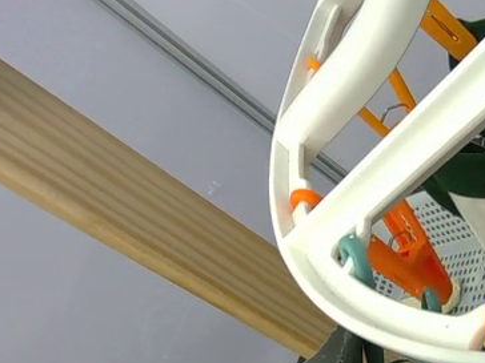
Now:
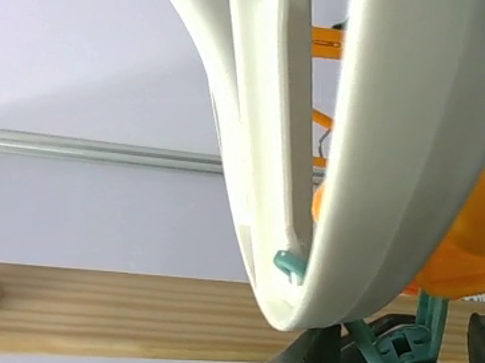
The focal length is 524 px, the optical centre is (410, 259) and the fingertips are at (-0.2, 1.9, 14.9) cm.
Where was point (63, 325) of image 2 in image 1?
[15, 150]
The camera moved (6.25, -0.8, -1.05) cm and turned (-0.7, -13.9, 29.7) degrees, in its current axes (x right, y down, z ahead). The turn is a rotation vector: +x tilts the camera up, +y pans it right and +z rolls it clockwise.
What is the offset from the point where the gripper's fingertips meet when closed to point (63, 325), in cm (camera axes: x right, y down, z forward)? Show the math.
In image 1: (15, 150)
Lens distortion: small
With the camera's turn undone = (15, 150) rotated by (0.7, 13.9, -29.7) degrees = (179, 311)
Parallax in x = 179 − 63 = 116 px
Pixels from centre = 179 − 410 = -231 px
Depth = (focal length × move right − pixels from centre × move ahead) / parallax = (524 × 6.25 − (-231) × (-1.05)) / 116 = (3275 − 242.55) / 116 = 3032.45 / 116 = 26.1 cm
Right of the camera ≈ -17.5 cm
Down from the camera ≈ 3.3 cm
Offset = (right, down, depth) − fingertips = (-17.5, 3.3, 26.1) − (-0.2, 1.9, 14.9) = (-17.3, 1.4, 11.2) cm
Between the fingers? no
